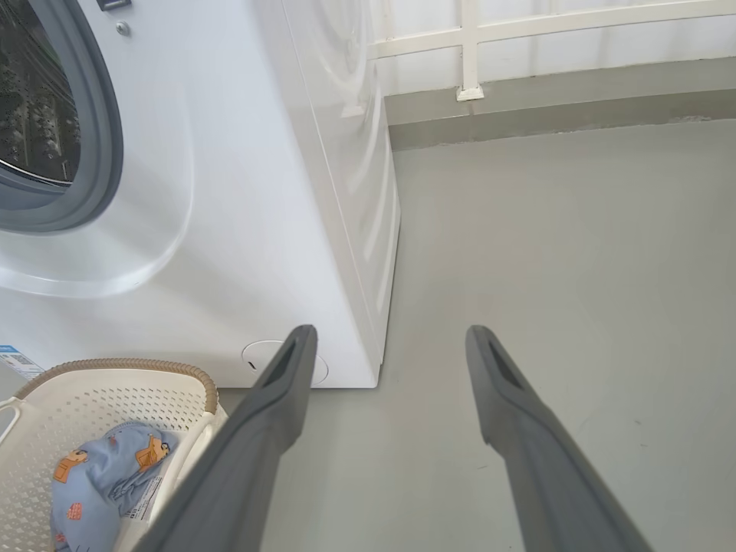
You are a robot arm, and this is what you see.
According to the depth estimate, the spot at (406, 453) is 0.430 metres from the camera.
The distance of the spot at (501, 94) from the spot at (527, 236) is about 0.515 metres.
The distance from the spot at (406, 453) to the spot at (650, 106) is 0.943 metres.
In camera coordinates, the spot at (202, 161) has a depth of 0.273 metres.
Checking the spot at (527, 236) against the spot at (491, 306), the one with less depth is the spot at (491, 306).
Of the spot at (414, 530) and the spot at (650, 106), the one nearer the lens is the spot at (414, 530).
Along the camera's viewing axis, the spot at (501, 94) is 0.967 metres out.
